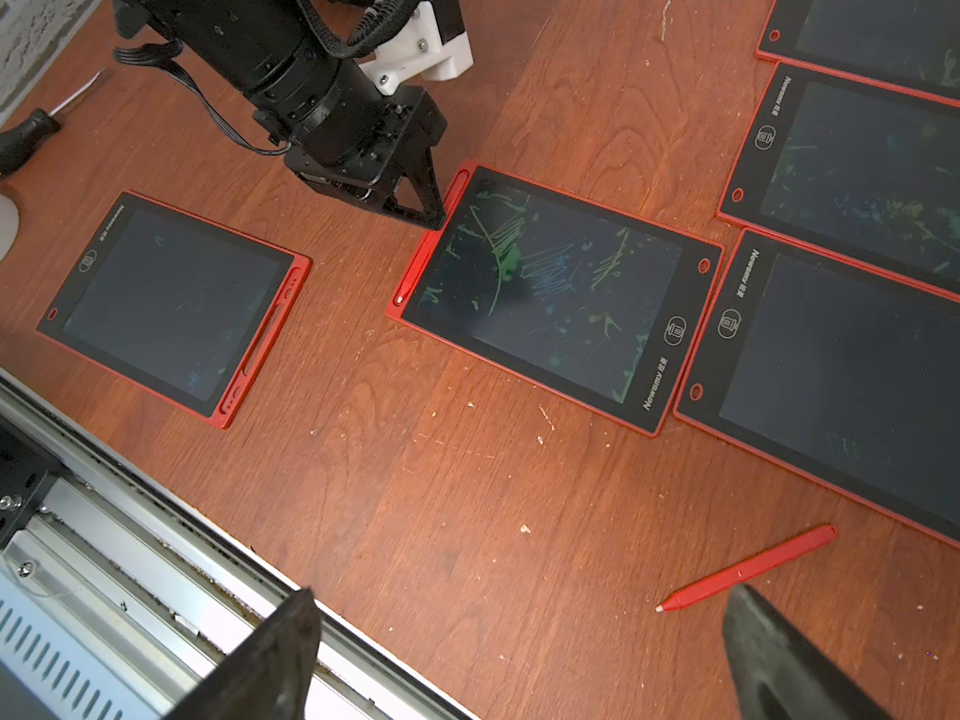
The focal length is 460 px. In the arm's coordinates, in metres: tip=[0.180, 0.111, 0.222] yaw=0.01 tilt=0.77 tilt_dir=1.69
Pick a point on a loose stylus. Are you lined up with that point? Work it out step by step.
Loose stylus: pixel (746, 567)
Going straight down, the gripper lands at: (566, 545)
Error right in the picture ≈ 0.109 m
Error up in the picture ≈ -0.010 m
Picture right, in the arm's axes = (cos(yaw), sin(yaw)) = (cos(0.01), sin(0.01)) = (1.000, 0.010)
Picture up, in the arm's axes = (-sin(yaw), cos(yaw)) = (-0.010, 1.000)
Move = error right · picture right + error up · picture up = 0.109 · (1.000, 0.010) + (-0.010) · (-0.010, 1.000) = (0.109, -0.009) m
New position = tip + move = (0.180, 0.111) + (0.109, -0.009) = (0.289, 0.102) m
Distance to move = √(0.109² + (-0.009)²) = 0.109 m
Lined up (within 0.02 m)? 0.109 ≥ 0.02, so no
